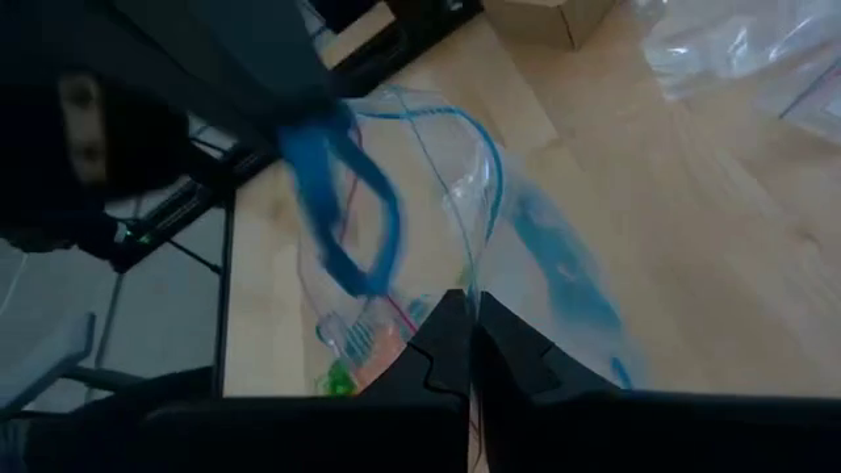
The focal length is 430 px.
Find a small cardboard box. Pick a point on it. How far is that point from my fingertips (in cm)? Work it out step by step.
Where the fingertips would meet: at (465, 311), depth ~ 10.9 cm
Small cardboard box: at (547, 21), depth ~ 38.0 cm
Ahead = object depth - fingertip depth = 38.0 - 10.9 = 27.1 cm
Right of the fingertips ~ 9.9 cm
Down from the fingertips ~ -21.2 cm
Total distance = sqrt(ahead**2 + right**2 + down**2) = sqrt(27.1**2 + 9.9**2 + (-21.2)**2) = 35.8 cm
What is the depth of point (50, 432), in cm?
69.0
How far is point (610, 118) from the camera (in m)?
0.340
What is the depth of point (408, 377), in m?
0.063
